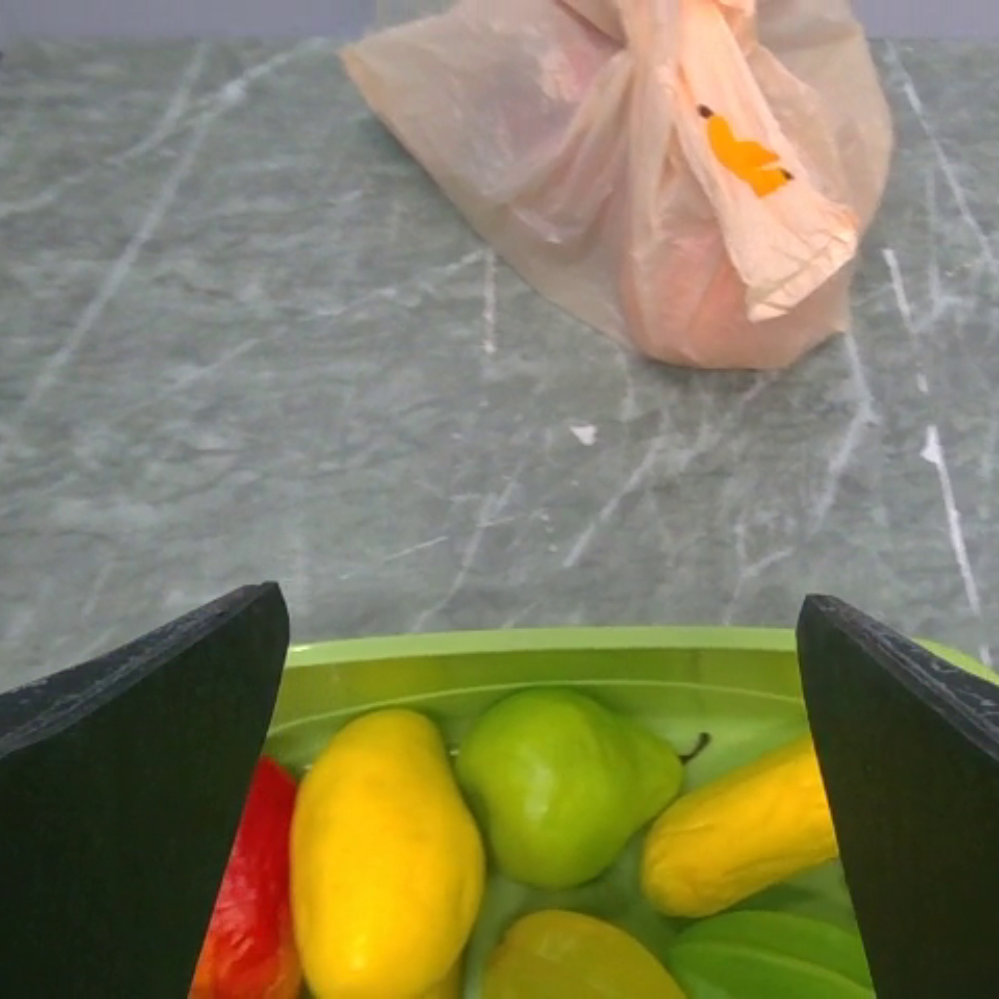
Prompt: Judging by the picture, is the gripper right of the yellow mango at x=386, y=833 or left of it?
Response: Right.

Prompt: If the robot picked up the plastic bag at x=648, y=136, which way would it have to carry it in the image to reach the green pear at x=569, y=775, down or up?
Response: Down.

Prompt: which direction does the green pear need to be dragged to reach the yellow mango, right or left?
Response: Left.

Prompt: In this wrist-camera shot, is the plastic bag at x=648, y=136 to the right or the left of the yellow mango?
Response: Right.

Prompt: In the image, to move the plastic bag at x=648, y=136 to the yellow mango, is the direction down or up?
Response: Down.

